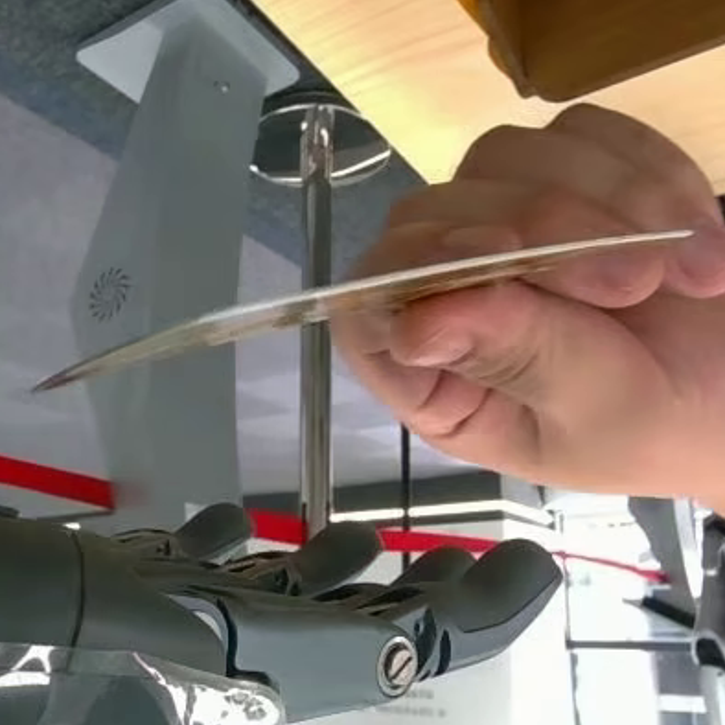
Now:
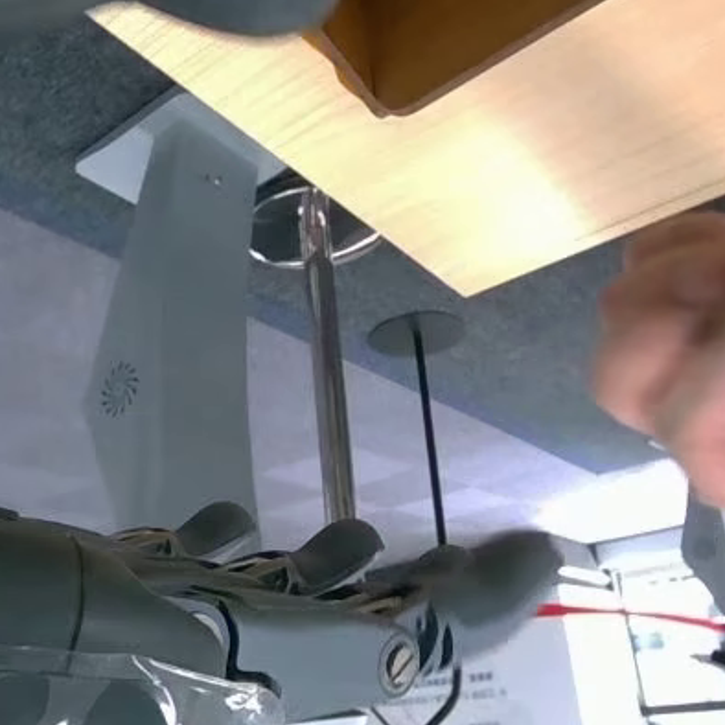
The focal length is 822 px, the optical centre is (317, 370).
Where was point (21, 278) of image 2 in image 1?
[7, 165]
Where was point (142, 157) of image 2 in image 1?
[149, 53]
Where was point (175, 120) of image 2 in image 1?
[189, 17]
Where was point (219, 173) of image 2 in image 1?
[228, 80]
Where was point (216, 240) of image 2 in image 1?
[218, 152]
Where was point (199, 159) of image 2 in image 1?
[209, 62]
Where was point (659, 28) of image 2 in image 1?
out of view
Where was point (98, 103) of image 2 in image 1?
out of view
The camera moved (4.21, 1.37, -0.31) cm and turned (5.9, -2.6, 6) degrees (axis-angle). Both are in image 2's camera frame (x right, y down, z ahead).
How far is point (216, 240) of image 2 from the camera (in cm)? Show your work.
Same point in image 1: (218, 152)
Lens distortion: small
Without the rotation = (218, 152) rotated by (-5.9, 2.6, -6) degrees = (240, 250)
Shift in x = 240 - 216 = 24 px
Pixels from centre = 240 - 317 = -77 px
Depth = (focal length * move right - pixels from centre * move ahead) / shift = (822 * 4.21 - (-77) * (-0.31)) / 24 = (3460.62 - 23.87) / 24 = 3436.75 / 24 = 143.2 cm
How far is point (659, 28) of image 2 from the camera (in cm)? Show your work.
Same point in image 1: out of view, so can't triangulate
Depth: about 38.9 cm
